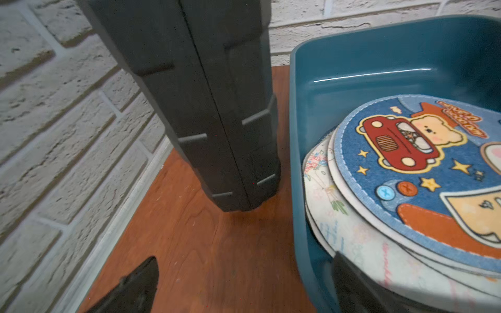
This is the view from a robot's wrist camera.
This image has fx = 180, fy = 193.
The lateral correction needed for the bear at (437,130) is to the right.
Relative to the end effector, the box at (212,108) falls on the left.
The gripper, to aim squarely at the box at (212,108), must move in the image up.
In image space, the end effector points at the bear at (437,130) after moving up.
